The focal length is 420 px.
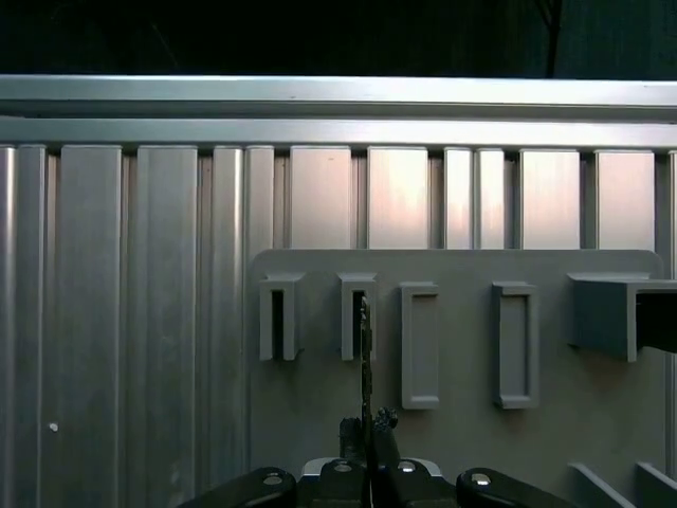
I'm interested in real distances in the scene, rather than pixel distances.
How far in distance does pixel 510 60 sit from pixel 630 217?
3.314 feet

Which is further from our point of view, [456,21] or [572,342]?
[456,21]

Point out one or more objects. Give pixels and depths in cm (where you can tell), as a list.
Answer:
- slotted block [348,316]: 18.7 cm
- ram [366,354]

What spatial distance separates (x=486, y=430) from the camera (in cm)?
20.8

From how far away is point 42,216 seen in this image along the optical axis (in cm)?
21.4

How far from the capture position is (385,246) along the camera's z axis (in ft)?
0.70

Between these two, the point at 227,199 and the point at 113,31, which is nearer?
the point at 227,199

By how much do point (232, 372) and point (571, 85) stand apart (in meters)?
0.23

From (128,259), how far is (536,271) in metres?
0.21

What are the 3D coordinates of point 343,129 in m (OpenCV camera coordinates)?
(0.003, -0.067, 0.215)

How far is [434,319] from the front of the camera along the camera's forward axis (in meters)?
0.20

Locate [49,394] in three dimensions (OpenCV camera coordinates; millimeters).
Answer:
(-147, 69, 212)

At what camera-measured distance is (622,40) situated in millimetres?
1077

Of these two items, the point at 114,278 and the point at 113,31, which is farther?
the point at 113,31

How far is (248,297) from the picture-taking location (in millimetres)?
212

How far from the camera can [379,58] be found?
1.05 meters

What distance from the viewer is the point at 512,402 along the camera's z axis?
0.642 ft

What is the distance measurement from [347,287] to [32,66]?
49.17 inches
